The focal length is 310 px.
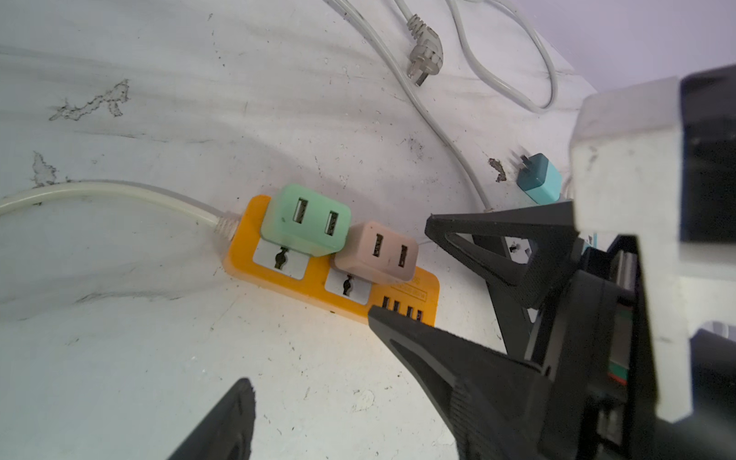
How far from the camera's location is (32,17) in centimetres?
17.8

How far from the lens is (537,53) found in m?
0.48

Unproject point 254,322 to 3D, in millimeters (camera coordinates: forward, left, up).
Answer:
(208, 78, -58)

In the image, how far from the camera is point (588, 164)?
0.250 feet

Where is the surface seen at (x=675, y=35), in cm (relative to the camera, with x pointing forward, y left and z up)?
(47.9, -47.0, 27.9)

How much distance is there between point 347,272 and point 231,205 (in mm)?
94

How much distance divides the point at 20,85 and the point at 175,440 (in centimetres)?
21.3

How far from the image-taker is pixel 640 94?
77 millimetres

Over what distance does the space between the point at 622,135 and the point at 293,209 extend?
0.13 metres

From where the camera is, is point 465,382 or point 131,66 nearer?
point 465,382

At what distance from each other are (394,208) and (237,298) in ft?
0.49

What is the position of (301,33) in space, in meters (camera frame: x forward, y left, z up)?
(0.271, 0.061, 0.165)

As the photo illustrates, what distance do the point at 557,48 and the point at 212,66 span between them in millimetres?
562

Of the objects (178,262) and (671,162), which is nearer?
(671,162)

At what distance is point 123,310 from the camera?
0.572 feet

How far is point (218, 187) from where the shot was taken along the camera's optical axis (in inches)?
8.37

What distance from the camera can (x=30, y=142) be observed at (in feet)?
0.55

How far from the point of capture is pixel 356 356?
23.8cm

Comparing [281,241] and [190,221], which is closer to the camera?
[281,241]

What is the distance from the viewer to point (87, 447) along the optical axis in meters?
0.16

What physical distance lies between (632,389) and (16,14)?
1.149ft

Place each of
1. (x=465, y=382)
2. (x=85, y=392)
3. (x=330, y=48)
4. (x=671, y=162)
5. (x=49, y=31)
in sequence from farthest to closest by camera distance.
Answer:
(x=330, y=48)
(x=49, y=31)
(x=85, y=392)
(x=465, y=382)
(x=671, y=162)

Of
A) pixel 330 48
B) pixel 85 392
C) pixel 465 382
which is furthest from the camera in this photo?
pixel 330 48
